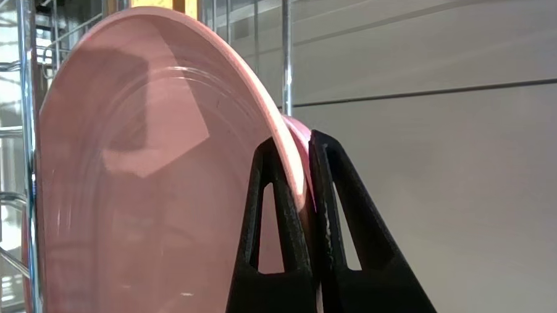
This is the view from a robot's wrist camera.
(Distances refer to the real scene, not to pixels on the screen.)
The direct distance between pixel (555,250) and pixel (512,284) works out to 4.1 cm.
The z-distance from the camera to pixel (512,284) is 30.7 cm.
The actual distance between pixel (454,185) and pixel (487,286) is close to 8.4 cm.
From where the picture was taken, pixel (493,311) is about 31.5 cm away.
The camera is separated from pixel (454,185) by 34.1 cm.
